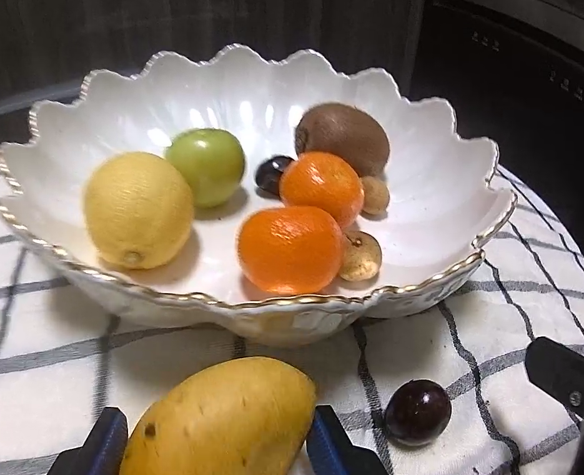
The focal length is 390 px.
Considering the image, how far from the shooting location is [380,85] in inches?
11.60

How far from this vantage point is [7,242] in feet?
0.658

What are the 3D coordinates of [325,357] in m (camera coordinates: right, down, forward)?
(0.016, 0.053, 0.167)

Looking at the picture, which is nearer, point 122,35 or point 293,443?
point 293,443

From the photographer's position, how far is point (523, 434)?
14.7 centimetres

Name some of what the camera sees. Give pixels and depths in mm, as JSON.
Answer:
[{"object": "mango", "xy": [215, 467], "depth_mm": 82}, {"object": "bowl", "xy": [460, 274], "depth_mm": 123}]

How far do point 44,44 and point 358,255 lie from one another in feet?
2.414

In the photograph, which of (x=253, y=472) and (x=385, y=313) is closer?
(x=253, y=472)

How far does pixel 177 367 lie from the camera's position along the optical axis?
6.00 inches

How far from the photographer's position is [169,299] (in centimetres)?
11.0

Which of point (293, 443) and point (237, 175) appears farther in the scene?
point (237, 175)

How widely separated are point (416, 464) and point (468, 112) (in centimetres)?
71.6

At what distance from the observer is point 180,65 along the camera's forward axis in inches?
11.66

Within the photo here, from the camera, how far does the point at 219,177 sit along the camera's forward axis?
21.1 centimetres

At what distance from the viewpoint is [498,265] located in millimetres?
241

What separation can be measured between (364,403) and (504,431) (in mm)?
76

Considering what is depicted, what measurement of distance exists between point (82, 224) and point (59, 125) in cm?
8.6

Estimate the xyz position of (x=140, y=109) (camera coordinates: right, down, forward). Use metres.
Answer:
(-0.112, -0.105, 0.274)
